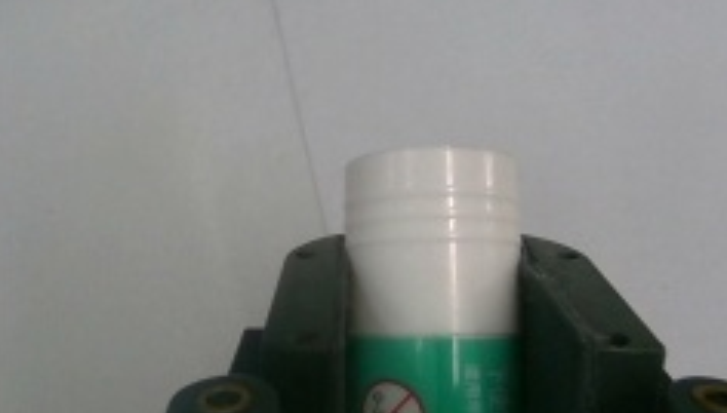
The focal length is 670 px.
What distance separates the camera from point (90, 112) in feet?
0.683

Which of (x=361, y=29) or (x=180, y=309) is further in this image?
(x=361, y=29)

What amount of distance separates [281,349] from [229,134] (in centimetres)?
14.3

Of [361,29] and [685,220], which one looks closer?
[685,220]

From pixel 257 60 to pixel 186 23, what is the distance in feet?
0.093

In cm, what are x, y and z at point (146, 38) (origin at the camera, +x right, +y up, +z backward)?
(-7.1, 5.4, -22.3)

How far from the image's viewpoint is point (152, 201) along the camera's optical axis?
0.194 metres

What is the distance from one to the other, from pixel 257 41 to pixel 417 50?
5.3 centimetres

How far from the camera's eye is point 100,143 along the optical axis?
20.3 cm

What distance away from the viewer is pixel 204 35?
0.736 ft

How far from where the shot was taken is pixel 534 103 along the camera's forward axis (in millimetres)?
217

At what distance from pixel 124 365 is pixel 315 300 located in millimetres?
108

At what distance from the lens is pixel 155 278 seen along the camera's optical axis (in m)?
0.183

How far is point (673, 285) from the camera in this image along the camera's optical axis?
189 millimetres

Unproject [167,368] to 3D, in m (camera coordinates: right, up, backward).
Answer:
(-0.051, -0.042, -0.171)

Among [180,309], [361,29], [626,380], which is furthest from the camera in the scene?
[361,29]

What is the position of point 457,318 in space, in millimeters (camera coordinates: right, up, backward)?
(12, -15, -86)

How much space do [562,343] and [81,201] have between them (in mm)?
156

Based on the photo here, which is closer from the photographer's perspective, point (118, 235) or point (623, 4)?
point (118, 235)

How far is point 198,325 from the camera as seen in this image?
177mm

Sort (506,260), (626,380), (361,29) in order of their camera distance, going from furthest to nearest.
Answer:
(361,29), (506,260), (626,380)

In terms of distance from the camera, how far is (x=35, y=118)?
0.677ft

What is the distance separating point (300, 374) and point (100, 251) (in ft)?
0.434
